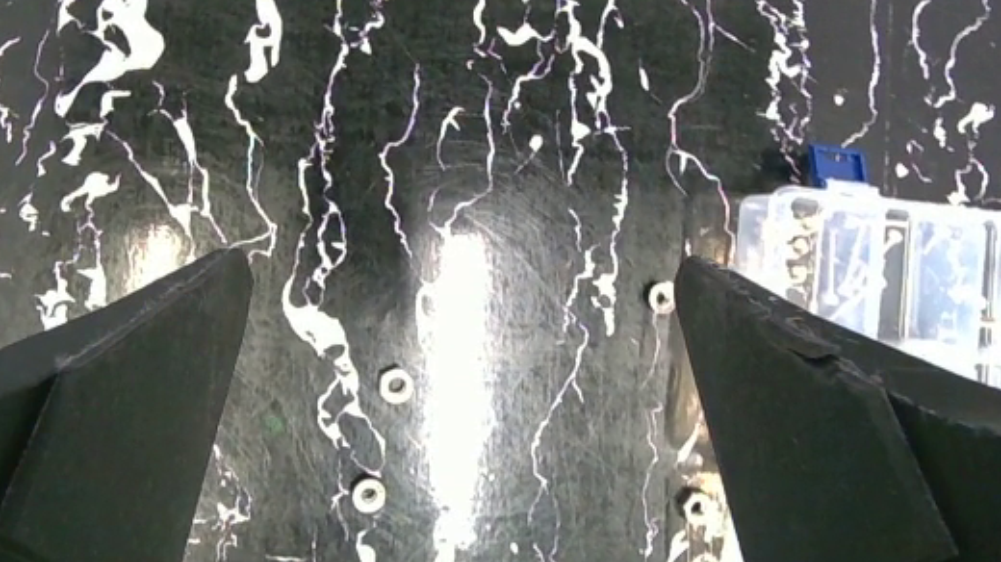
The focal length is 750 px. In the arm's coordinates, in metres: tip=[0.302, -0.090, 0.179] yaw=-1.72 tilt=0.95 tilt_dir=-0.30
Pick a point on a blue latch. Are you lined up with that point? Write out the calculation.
Blue latch: pixel (830, 162)
Spot straight below the gripper: (380, 248)
Gap right in the picture ≈ 0.201 m
Gap up in the picture ≈ 0.041 m
Picture right, in the arm's axes = (cos(yaw), sin(yaw)) = (cos(-1.72), sin(-1.72)) = (-0.149, -0.989)
Picture up, in the arm's axes = (-sin(yaw), cos(yaw)) = (0.989, -0.149)
Move = gap right × picture right + gap up × picture up = 0.201 × (-0.149, -0.989) + 0.041 × (0.989, -0.149) = (0.011, -0.205) m
Goal = tip + move = (0.302, -0.090) + (0.011, -0.205) = (0.313, -0.295) m
Length of the move = √(0.011² + (-0.205)²) = 0.205 m
Lined up (within 0.02 m)? 0.205 ≥ 0.02, so no
